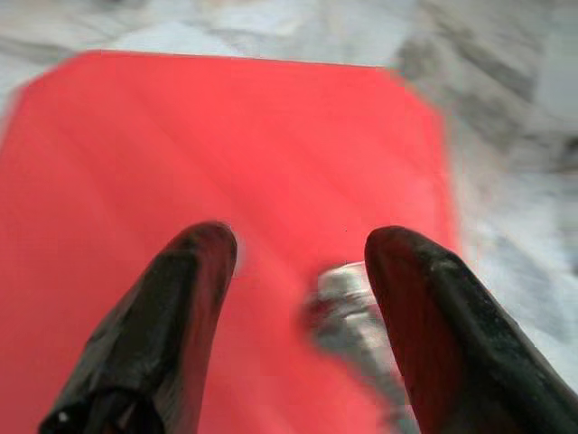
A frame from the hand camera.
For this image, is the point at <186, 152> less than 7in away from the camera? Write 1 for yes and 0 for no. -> 0
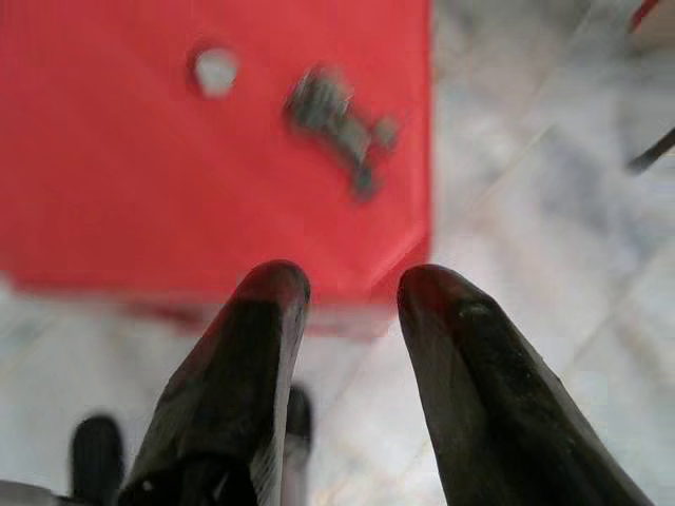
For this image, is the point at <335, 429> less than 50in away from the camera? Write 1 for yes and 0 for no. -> 1
